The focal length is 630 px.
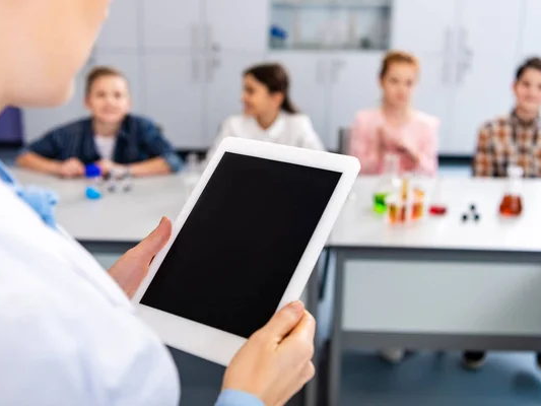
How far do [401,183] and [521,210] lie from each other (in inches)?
15.9

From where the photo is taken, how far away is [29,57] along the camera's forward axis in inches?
23.7

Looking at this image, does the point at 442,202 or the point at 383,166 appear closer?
the point at 442,202

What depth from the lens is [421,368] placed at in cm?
235

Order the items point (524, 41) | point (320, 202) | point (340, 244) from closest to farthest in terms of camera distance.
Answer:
1. point (320, 202)
2. point (340, 244)
3. point (524, 41)

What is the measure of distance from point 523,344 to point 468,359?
1.58 feet

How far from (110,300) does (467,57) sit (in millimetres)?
5055

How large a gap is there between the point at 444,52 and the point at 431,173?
2.72m

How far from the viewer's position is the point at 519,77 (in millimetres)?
2846

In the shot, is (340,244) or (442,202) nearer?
(340,244)

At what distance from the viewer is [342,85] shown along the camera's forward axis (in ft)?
17.0

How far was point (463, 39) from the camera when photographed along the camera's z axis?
5070mm

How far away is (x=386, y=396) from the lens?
2173 millimetres

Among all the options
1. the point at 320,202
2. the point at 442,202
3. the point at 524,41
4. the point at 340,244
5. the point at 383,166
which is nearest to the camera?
the point at 320,202

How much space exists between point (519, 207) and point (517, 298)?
33 cm

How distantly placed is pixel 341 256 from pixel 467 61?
3794 millimetres

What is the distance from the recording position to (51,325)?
1.54 feet

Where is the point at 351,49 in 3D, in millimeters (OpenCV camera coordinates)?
(661, -1251, 5158)

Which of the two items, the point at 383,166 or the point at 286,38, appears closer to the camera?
the point at 383,166

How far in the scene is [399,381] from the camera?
2265 mm

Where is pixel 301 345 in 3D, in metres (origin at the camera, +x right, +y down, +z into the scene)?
(0.03, 0.14, 0.64)

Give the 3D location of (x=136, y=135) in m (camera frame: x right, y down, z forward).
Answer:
(-0.59, -0.30, 2.80)

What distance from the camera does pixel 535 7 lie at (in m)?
5.01
